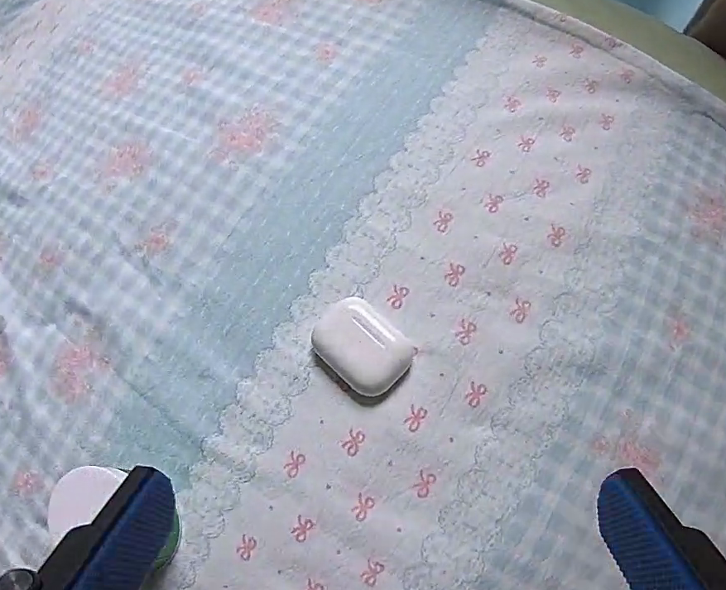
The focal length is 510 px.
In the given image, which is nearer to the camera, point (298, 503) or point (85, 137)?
point (298, 503)

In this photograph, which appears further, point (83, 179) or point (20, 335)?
point (83, 179)

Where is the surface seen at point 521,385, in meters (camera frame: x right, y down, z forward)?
(0.096, 0.054, 0.293)

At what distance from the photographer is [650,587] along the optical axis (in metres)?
0.08

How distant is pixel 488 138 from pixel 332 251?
0.475 feet

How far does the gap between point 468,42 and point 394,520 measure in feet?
1.24

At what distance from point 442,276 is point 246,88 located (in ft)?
0.76

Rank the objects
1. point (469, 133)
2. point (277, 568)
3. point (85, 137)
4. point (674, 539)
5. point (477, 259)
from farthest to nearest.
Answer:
point (85, 137), point (469, 133), point (477, 259), point (277, 568), point (674, 539)

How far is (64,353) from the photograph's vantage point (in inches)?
12.94

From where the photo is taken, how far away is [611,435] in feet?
0.90

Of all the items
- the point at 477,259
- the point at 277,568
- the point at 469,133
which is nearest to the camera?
the point at 277,568

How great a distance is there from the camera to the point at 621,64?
369 millimetres

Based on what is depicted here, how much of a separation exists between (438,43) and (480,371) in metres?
0.28

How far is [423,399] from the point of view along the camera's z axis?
11.68 inches

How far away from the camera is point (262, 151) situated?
14.57 inches

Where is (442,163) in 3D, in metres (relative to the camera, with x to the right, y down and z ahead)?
(0.056, -0.095, 0.354)

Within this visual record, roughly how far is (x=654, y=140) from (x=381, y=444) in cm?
31.6

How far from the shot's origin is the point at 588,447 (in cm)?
27.4

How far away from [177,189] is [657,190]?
364 millimetres

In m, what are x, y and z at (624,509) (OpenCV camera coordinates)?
(0.057, 0.046, 0.093)

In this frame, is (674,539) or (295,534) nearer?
(674,539)

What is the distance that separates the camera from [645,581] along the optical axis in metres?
0.08

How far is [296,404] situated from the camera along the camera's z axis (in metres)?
0.30
